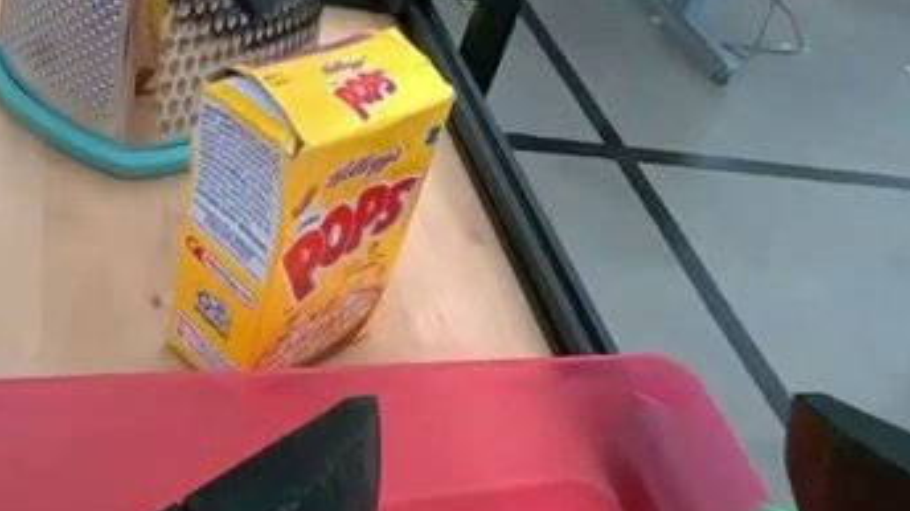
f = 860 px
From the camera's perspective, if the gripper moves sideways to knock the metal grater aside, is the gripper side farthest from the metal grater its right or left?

right

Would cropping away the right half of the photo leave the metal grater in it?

yes

